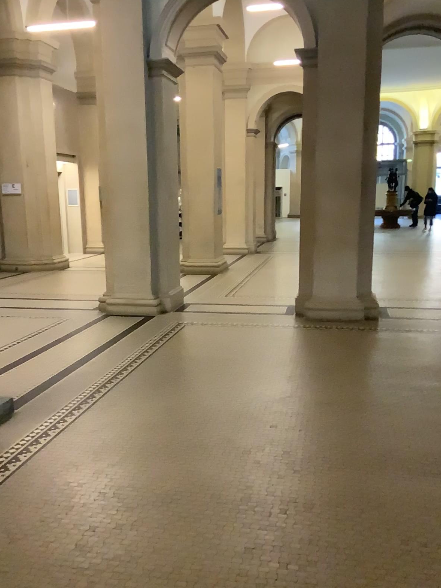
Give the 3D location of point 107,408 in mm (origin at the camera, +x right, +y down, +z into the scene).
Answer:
(-813, 828, 4253)

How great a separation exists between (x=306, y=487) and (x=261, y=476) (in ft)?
0.86

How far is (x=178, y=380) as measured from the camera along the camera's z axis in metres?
4.84

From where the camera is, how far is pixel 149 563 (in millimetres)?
2480

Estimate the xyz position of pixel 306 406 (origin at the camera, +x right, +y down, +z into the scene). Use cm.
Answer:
(62, 81, 430)

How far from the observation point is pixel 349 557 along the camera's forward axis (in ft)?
8.28

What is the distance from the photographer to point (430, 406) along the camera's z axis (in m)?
4.27

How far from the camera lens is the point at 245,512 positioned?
288 cm

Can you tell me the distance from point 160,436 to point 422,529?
5.54 ft

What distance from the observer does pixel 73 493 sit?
3.07 m

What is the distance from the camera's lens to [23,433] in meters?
3.82

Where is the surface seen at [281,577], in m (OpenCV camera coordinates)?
(0.25, 1.15, 2.39)

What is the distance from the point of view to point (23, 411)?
420 cm

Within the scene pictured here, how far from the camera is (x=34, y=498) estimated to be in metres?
3.02

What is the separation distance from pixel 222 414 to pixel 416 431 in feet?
4.22
